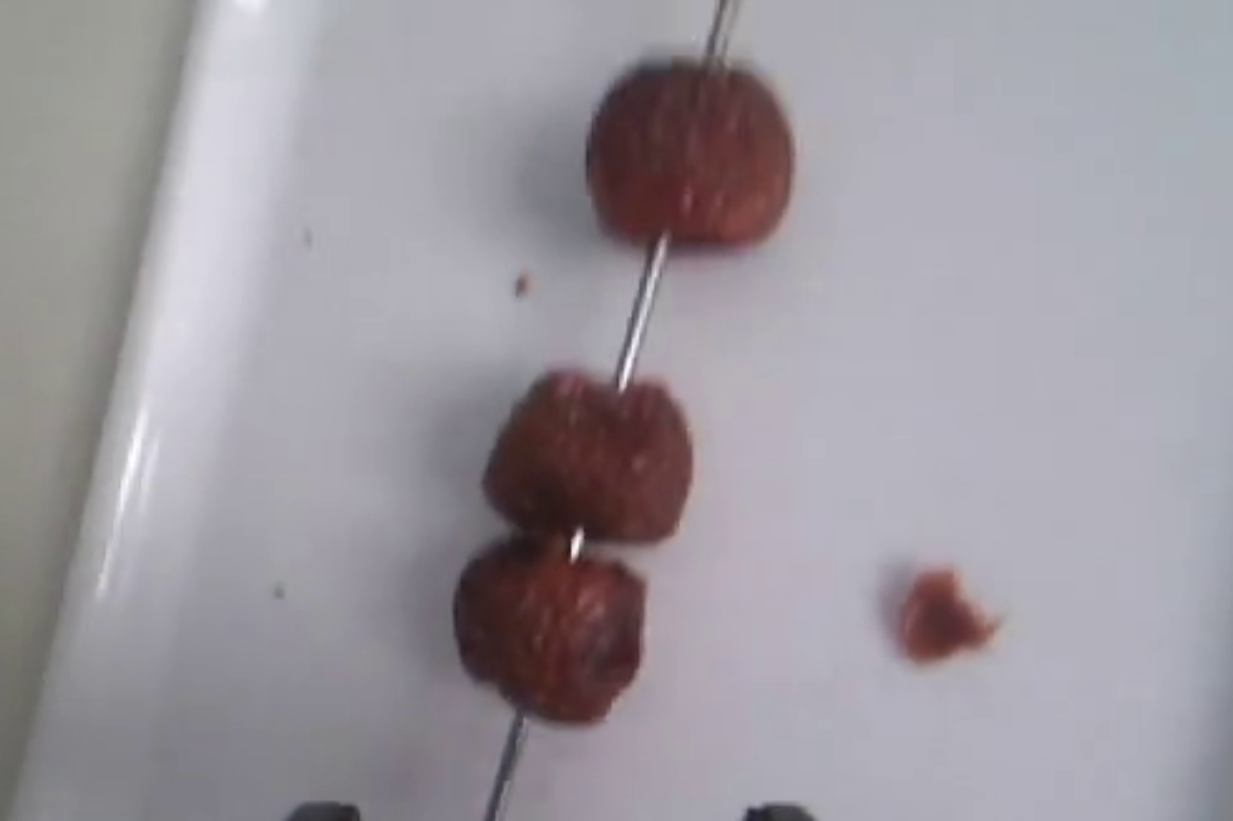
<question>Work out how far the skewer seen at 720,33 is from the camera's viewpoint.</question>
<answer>17.5 cm or so.</answer>
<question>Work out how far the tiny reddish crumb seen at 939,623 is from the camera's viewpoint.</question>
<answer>15.6 cm or so.</answer>
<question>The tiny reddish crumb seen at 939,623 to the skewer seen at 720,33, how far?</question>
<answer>I get 8.7 cm.</answer>
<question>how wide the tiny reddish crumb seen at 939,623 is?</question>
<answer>I'd say 1.0 cm.</answer>
